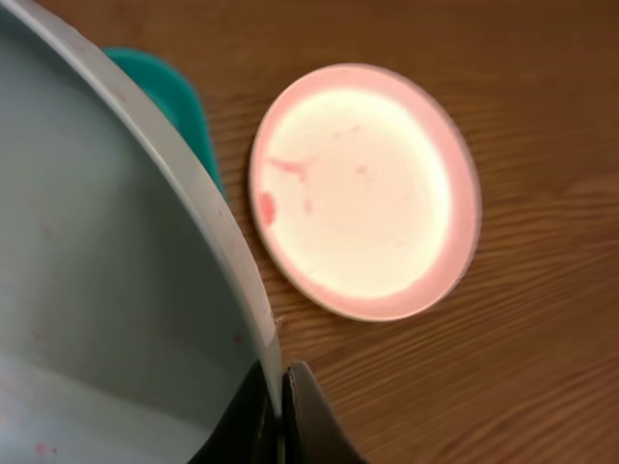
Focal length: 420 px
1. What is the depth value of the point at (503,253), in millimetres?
About 378 millimetres
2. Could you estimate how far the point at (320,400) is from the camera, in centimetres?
About 7.2 centimetres
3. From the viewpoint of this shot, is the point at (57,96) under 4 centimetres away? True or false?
False
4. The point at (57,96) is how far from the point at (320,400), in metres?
About 0.082 metres
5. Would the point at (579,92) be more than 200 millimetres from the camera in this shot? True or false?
True
